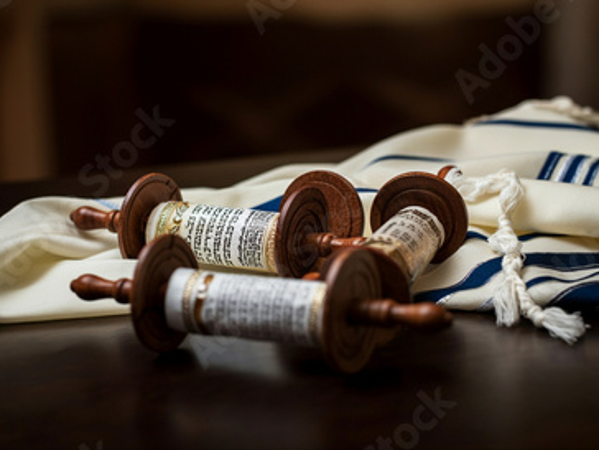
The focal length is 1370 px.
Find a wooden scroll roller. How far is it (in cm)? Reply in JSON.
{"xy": [265, 304], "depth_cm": 63.3}
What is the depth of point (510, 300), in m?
0.73
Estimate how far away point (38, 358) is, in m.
0.70
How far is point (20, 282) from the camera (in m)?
0.78
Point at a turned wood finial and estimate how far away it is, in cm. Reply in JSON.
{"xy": [402, 314], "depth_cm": 62.3}
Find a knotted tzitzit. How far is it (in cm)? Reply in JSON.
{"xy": [514, 257], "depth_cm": 76.5}
